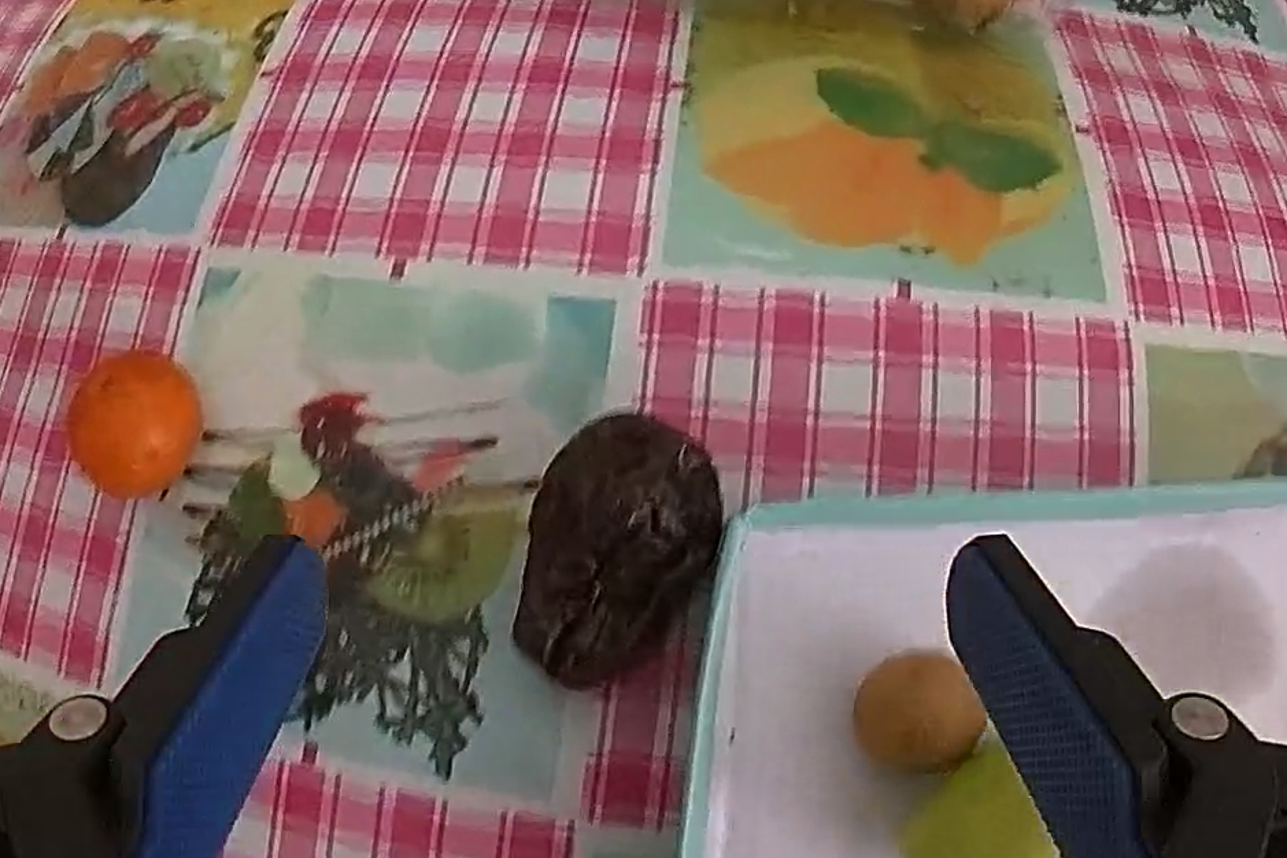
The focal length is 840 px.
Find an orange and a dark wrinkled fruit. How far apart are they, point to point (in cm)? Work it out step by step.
Orange: at (136, 409), depth ≈ 16.8 cm
Dark wrinkled fruit: at (631, 513), depth ≈ 15.1 cm
Gap in the image plane ≈ 11.4 cm
Depth gap = 16.8 − 15.1 = 1.7 cm
Distance = √(gap in the image plane² + depth gap²) = √(11.4² + 1.7²) = 11.5 cm
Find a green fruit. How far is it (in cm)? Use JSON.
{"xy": [980, 854], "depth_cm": 11.6}
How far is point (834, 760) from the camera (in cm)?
15.2
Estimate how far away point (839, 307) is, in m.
0.192
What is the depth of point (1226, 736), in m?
0.061
